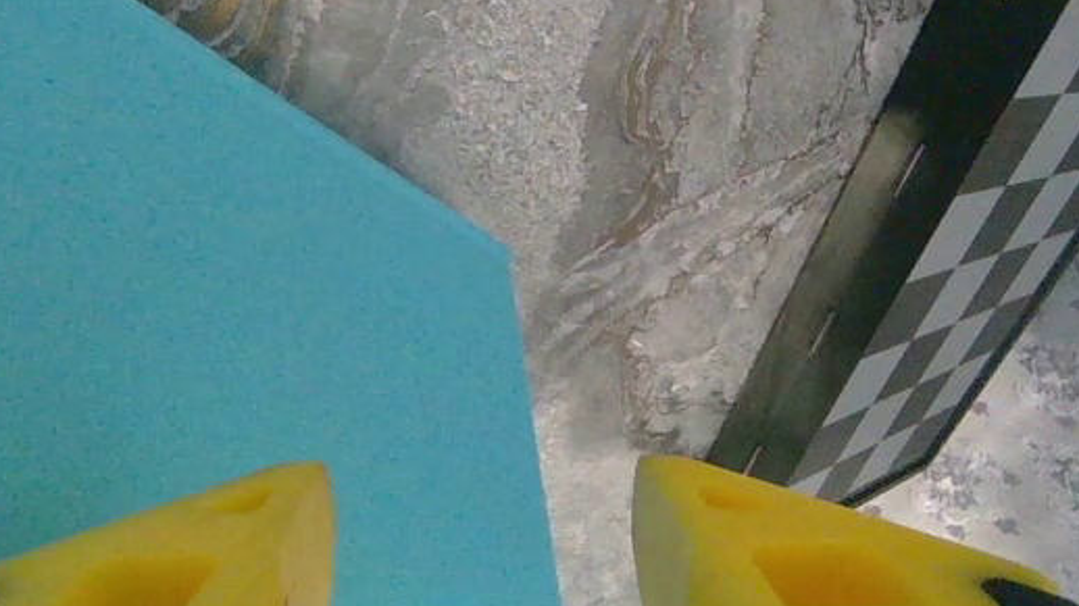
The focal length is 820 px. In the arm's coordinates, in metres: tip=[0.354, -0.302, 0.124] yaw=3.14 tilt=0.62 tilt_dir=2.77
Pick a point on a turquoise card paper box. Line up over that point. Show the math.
Turquoise card paper box: at (96, 286)
Going straight down, the gripper lands at: (182, 102)
Offset right in the picture ≈ -0.028 m
Offset up in the picture ≈ 0.016 m (measured parallel to the ground, though from here the point appears below the landing spot)
Picture right, in the arm's axes = (cos(yaw), sin(yaw)) = (cos(3.14), sin(3.14)) = (-1.000, 0.002)
Picture up, in the arm's axes = (-sin(yaw), cos(yaw)) = (-0.002, -1.000)
Move = offset right · picture right + offset up · picture up = -0.028 · (-1.000, 0.002) + 0.016 · (-0.002, -1.000) = (0.028, -0.016) m
Goal = tip + move = (0.354, -0.302) + (0.028, -0.016) = (0.382, -0.318) m
Distance to move = √(0.028² + (-0.016)²) = 0.032 m
Already lined up (within 0.02 m)? 0.032 ≥ 0.02, so no
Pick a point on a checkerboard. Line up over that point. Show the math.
Checkerboard: at (1046, 167)
Going straight down, the gripper lands at: (182, 102)
Offset right in the picture ≈ 0.318 m
Offset up in the picture ≈ -0.113 m
Picture right, in the arm's axes = (cos(yaw), sin(yaw)) = (cos(3.14), sin(3.14)) = (-1.000, 0.002)
Picture up, in the arm's axes = (-sin(yaw), cos(yaw)) = (-0.002, -1.000)
Move = offset right · picture right + offset up · picture up = 0.318 · (-1.000, 0.002) + (-0.113) · (-0.002, -1.000) = (-0.318, 0.114) m
Goal = tip + move = (0.354, -0.302) + (-0.318, 0.114) = (0.036, -0.188) m
Distance to move = √((-0.318)² + 0.114²) = 0.338 m
Already lined up (within 0.02 m)? 0.338 ≥ 0.02, so no
